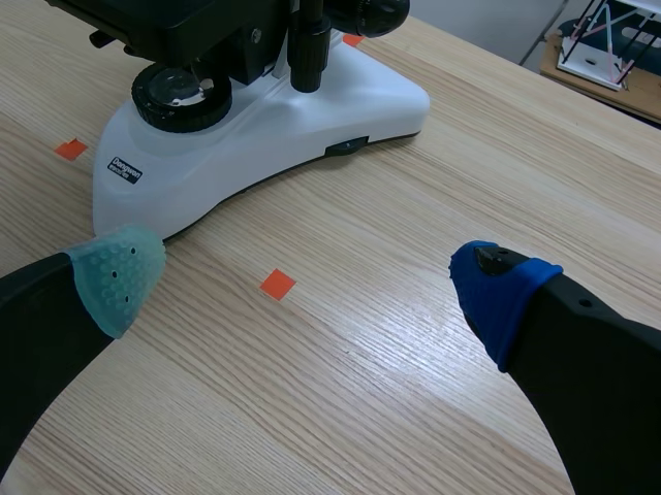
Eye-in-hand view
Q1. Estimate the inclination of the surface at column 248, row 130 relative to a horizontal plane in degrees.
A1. 45

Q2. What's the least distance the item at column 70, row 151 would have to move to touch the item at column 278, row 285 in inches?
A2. 8

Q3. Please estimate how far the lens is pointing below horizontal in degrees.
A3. 61

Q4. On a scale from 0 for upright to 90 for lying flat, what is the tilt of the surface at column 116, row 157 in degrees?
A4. 72

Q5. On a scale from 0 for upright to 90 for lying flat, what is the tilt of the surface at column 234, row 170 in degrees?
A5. 3

